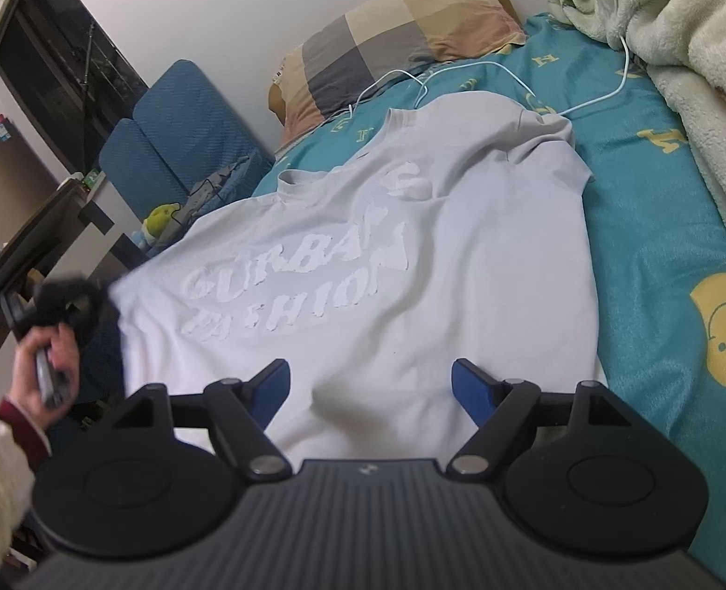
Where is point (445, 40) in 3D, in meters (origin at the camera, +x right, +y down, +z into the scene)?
(0.194, -0.605, 0.644)

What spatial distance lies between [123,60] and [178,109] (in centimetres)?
45.9

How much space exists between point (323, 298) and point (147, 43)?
145.6 centimetres

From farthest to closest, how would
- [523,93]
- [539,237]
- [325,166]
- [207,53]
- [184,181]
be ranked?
[184,181] → [207,53] → [325,166] → [523,93] → [539,237]

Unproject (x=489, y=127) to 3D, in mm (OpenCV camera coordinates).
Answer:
(113, -149, 270)

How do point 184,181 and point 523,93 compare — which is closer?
point 523,93

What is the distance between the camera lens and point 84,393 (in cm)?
84.6

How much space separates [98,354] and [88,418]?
0.768ft

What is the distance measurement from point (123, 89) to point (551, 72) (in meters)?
1.700

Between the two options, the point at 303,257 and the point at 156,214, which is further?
the point at 156,214

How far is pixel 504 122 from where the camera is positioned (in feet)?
0.855

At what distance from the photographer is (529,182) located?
0.218 metres

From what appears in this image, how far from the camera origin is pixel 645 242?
170 mm

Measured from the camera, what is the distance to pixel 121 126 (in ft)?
3.505

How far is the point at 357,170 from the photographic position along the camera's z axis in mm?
360

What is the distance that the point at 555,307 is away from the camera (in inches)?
5.98

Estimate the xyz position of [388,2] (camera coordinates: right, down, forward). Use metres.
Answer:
(0.067, -0.810, 0.703)

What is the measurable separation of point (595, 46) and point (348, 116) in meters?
0.552

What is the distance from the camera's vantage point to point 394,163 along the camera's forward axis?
31.9 centimetres

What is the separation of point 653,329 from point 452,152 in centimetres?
21.8

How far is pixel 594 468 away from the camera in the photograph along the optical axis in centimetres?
4.8

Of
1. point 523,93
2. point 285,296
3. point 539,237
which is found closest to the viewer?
point 539,237

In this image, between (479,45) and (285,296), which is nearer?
(285,296)
